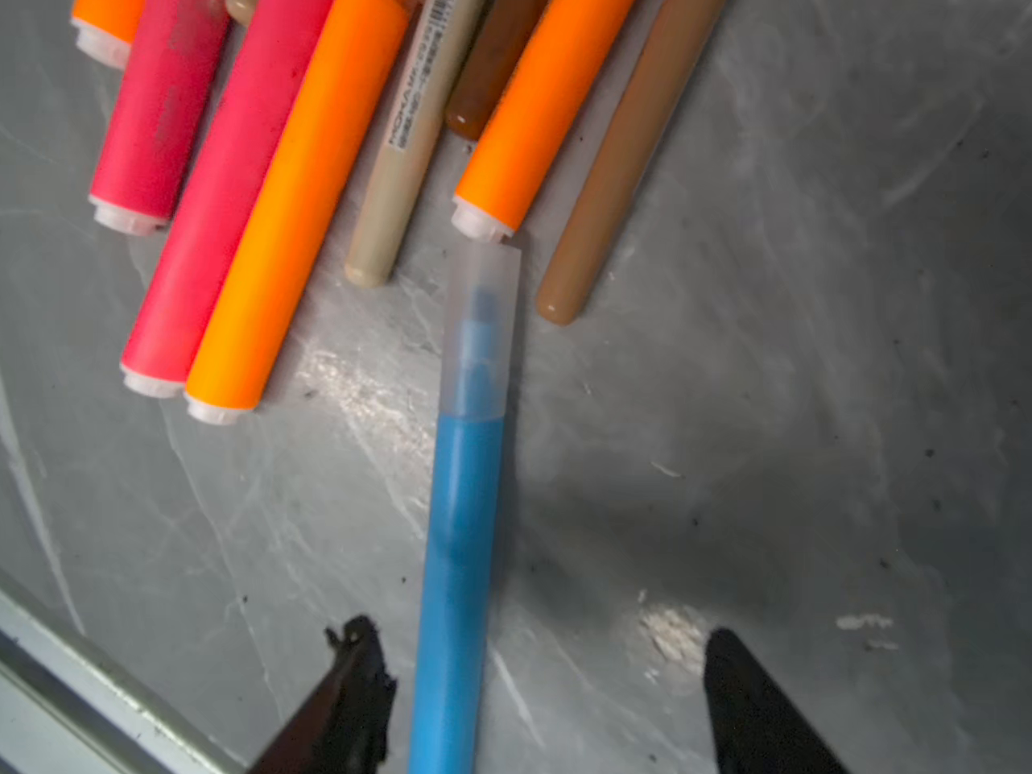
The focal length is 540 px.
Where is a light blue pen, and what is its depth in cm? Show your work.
Position in the image: (481, 275)
Edges: (427, 542), (491, 547)
Span in pixels = √((491 - 427)² + (547 - 542)²) = 64 px
Real span ≈ 1.4 cm
Depth = focal length · real span / span in pixels = 540 · 1.4 / 64 = 11.8 cm
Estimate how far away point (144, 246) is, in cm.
13.8
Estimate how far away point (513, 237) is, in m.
0.126
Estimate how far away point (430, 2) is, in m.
0.115
